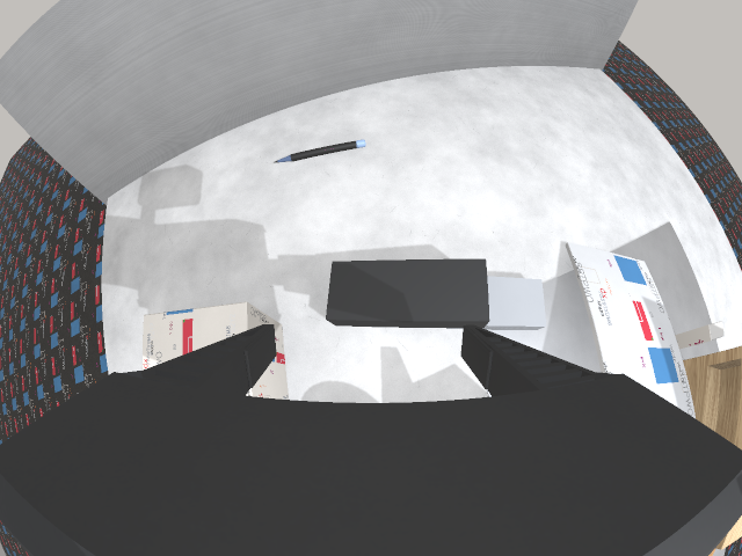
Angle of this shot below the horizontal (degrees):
70 degrees
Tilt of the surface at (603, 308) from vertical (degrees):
71 degrees
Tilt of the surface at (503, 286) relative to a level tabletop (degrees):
0 degrees
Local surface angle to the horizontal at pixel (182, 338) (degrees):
0 degrees
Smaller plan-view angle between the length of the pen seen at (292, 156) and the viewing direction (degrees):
81 degrees
